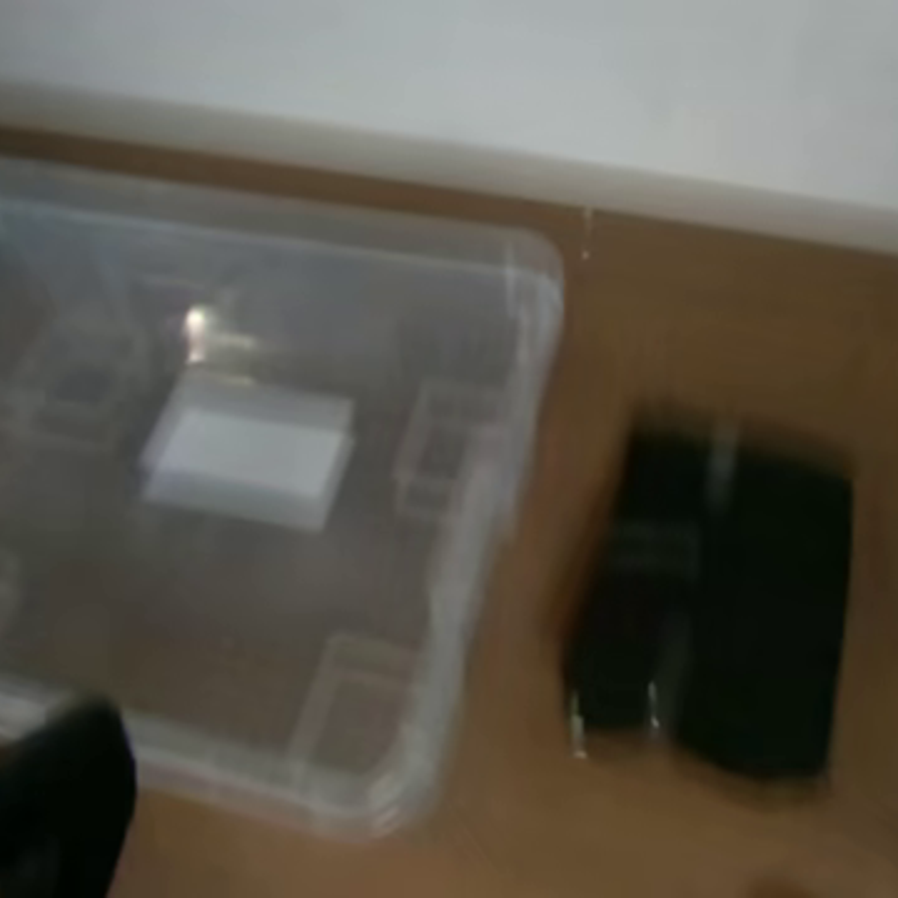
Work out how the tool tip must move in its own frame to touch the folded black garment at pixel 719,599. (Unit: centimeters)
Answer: Move the gripper 9.9 centimeters to the right, 16.6 centimeters down and 26.4 centimeters forward.
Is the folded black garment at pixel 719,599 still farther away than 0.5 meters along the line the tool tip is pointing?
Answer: Nope.
